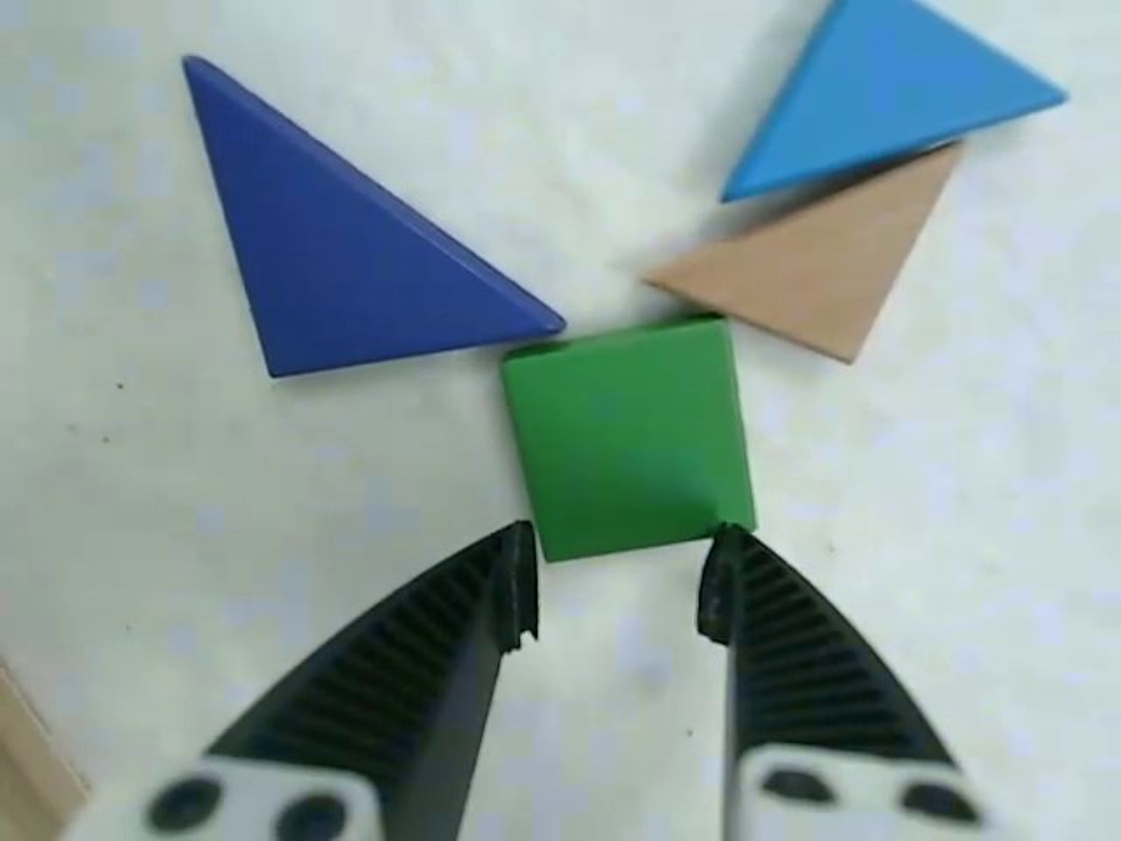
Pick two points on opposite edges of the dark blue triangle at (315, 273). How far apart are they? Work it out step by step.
True size ≈ 3.2 cm
Edge pixels: (261, 349), (380, 184)
Apparent size = sqrt((380 - 261)^2 + (349 - 184)^2) = 203 px
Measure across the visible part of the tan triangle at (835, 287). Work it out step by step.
True size ≈ 2.2 cm
Edge pixels: (802, 206), (861, 348)
Apparent size = sqrt((861 - 802)^2 + (348 - 206)^2) = 154 px
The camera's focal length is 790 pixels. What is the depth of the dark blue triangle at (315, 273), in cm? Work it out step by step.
Depth = focal length * true size / apparent size = 790 * 3.2 / 203 = 12.5 cm
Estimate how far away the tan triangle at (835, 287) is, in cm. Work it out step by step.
Depth = focal length * true size / apparent size = 790 * 2.2 / 154 = 11.3 cm
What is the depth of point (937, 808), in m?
0.074
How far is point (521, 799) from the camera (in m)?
0.156
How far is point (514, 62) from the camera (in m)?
0.115
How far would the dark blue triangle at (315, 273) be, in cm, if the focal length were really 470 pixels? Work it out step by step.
Depth = focal length * true size / apparent size = 470 * 3.2 / 203 = 7.4 cm
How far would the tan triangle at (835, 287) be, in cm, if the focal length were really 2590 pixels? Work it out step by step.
Depth = focal length * true size / apparent size = 2590 * 2.2 / 154 = 37.0 cm
